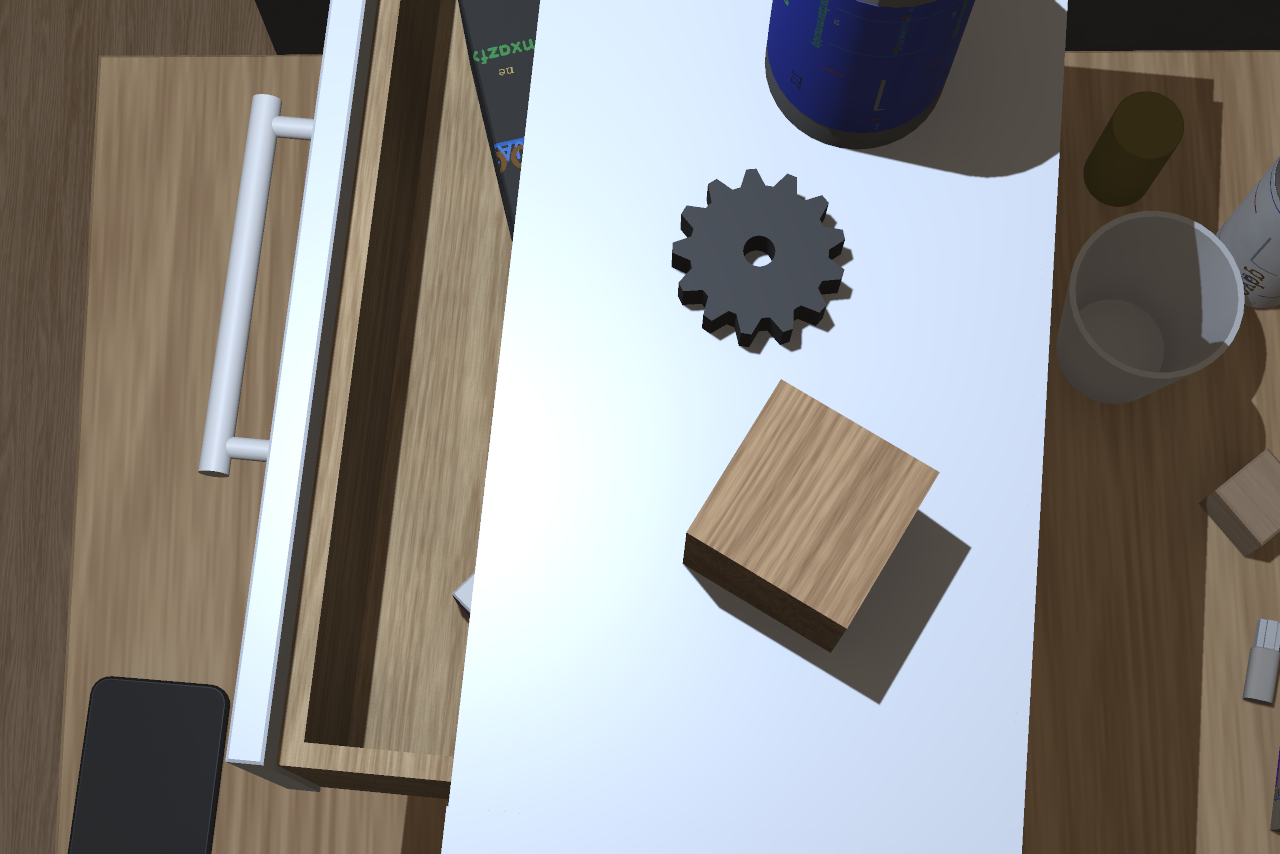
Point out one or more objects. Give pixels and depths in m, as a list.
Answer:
- cylinder (1133, 148): 1.109 m
- gear (769, 233): 0.684 m

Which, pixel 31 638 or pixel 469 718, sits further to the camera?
pixel 31 638

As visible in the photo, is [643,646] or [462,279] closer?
[643,646]

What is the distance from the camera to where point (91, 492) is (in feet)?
3.755

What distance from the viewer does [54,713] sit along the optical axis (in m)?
1.949

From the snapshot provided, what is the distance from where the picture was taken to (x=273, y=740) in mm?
694

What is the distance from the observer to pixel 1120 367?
1054 millimetres

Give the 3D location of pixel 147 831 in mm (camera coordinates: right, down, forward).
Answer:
(-248, 204, 1096)

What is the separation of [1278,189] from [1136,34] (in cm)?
82.5

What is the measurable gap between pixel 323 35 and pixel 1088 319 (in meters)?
0.878

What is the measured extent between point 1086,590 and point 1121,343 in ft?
0.441

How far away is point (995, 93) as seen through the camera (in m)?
0.711

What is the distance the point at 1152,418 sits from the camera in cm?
115.4

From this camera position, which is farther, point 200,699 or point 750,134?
point 200,699

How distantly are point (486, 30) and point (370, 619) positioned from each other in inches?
8.78

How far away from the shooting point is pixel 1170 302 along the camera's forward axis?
113.8cm

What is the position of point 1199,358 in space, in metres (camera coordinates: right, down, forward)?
(0.278, -0.034, 1.082)

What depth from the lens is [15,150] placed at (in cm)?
207.1
